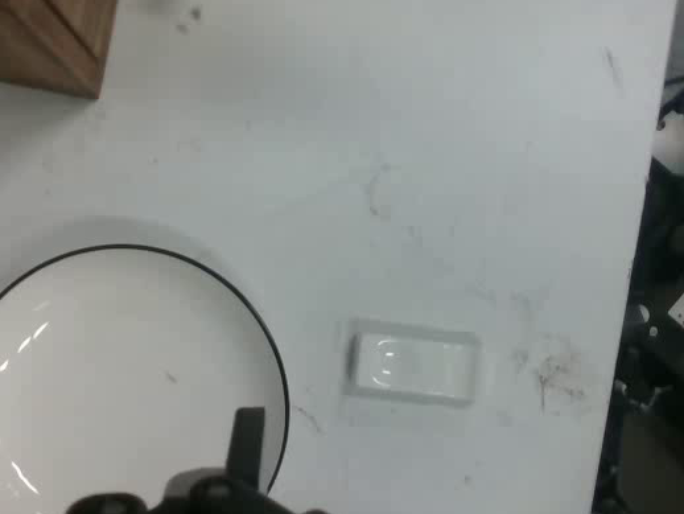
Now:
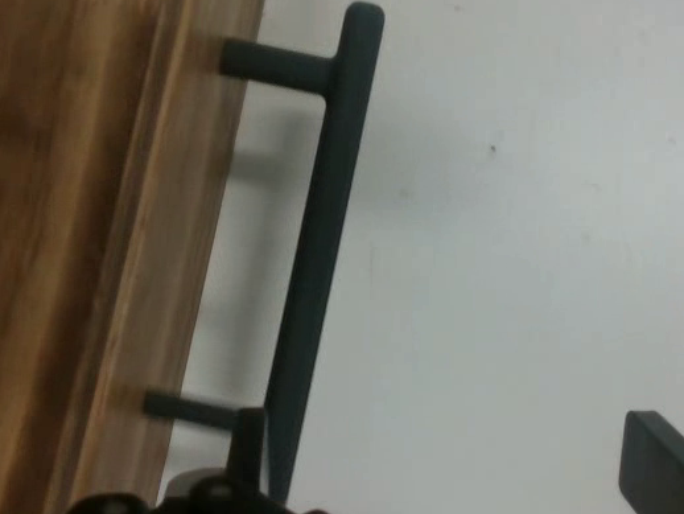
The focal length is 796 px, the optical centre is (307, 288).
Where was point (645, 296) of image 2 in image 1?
out of view
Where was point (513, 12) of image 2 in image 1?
out of view
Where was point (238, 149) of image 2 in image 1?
out of view
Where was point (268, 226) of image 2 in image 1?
out of view
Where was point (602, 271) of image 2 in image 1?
out of view
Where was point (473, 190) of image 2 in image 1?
out of view
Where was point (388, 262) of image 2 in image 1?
out of view
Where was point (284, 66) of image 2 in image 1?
out of view
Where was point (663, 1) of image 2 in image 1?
out of view
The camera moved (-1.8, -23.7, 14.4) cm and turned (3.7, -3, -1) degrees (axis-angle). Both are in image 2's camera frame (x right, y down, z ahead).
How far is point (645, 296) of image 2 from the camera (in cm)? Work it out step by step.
Match in image 1: out of view, so can't triangulate
Estimated depth ≈ 35.6 cm
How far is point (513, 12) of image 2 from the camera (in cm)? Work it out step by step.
Match in image 1: out of view, so can't triangulate
Estimated depth ≈ 37.4 cm
